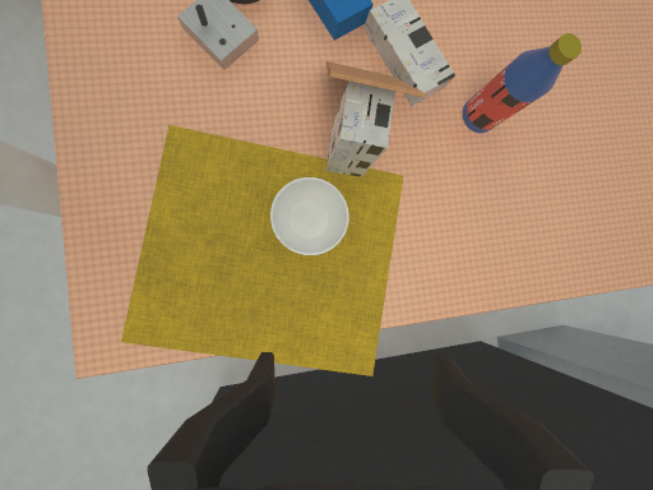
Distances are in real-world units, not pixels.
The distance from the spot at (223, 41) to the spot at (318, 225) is 304 mm.
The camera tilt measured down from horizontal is 82°.
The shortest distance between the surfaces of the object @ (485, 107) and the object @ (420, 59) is 44 mm.
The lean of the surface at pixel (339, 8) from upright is 90°.
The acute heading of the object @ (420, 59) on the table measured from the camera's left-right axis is 58°.
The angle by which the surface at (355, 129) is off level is 0°.
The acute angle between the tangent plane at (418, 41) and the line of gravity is 90°.
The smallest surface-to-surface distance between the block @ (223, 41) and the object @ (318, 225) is 205 mm.
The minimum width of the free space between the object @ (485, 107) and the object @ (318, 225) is 254 mm.
